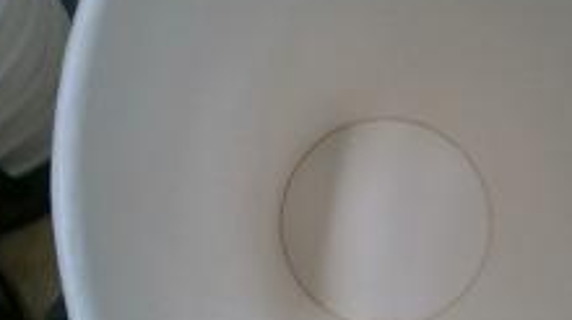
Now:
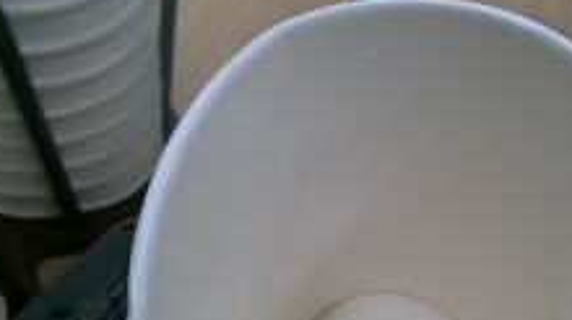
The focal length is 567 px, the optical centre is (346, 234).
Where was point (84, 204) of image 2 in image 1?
[13, 169]
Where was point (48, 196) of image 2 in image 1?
out of view
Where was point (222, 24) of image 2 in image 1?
out of view
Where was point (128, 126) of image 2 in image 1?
[26, 66]
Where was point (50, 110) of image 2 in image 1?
out of view
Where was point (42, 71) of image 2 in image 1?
out of view
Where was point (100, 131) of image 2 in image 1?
out of view
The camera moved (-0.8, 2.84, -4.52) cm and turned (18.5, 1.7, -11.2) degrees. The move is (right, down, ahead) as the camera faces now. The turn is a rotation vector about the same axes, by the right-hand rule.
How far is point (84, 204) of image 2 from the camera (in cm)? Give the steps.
Match in image 1: (13, 169)
Lens distortion: small
With the camera's turn undone = (13, 169) rotated by (-18.5, -1.7, 11.2) degrees = (-8, 286)
Disparity in x = -8 - 84 = -92 px
Pixels from centre = -8 - 346 = -354 px
Depth = (focal length * move right - pixels from centre * move ahead) / disparity = (567 * (-0.8) - (-354) * (-4.52)) / (-92) = (-453.6 - 1600.08) / (-92) = -2053.68 / (-92) = 22.3 cm
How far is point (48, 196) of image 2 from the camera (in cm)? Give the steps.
Match in image 1: out of view, so can't triangulate
Depth by eye ≈ 21.3 cm
